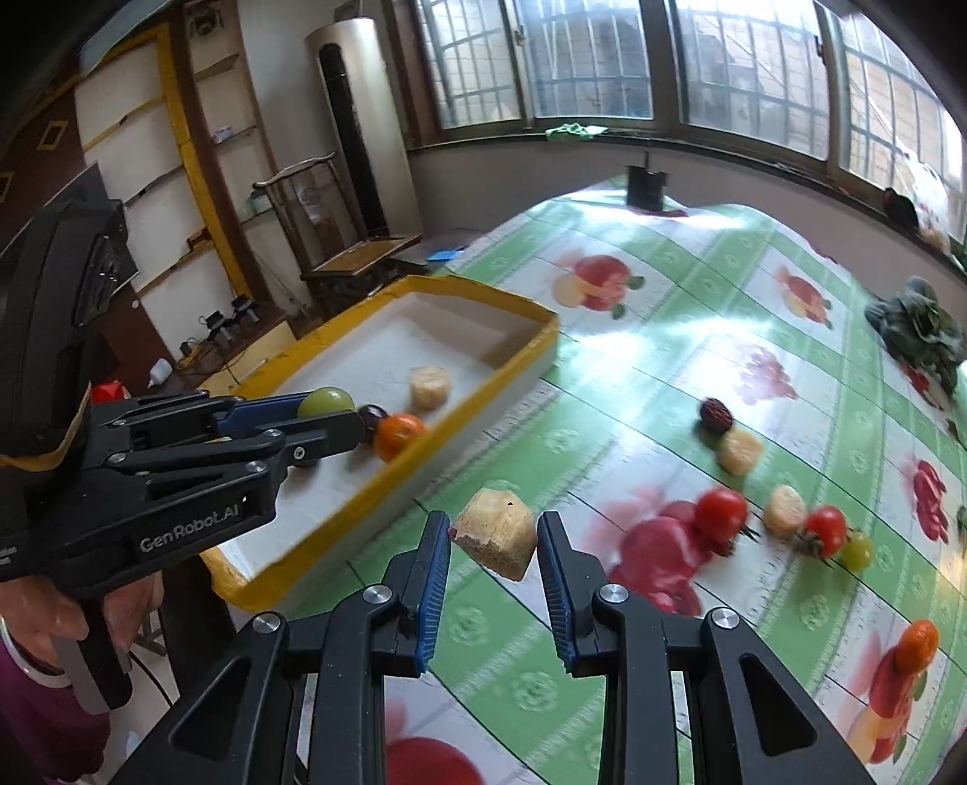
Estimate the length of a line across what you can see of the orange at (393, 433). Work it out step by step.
Real span ≈ 3.4 cm
Edge pixels: (374, 449), (414, 416)
Span in pixels = √((414 − 374)² + (449 − 416)²) = 52 px
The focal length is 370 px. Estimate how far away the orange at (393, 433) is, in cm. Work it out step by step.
Depth = focal length × real span / span in pixels = 370 × 3.4 / 52 = 24.2 cm
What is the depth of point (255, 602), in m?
0.154
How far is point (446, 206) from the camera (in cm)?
171.9
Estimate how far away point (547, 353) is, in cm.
27.6
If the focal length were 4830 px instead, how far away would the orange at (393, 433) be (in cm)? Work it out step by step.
Depth = focal length × real span / span in pixels = 4830 × 3.4 / 52 = 315.8 cm
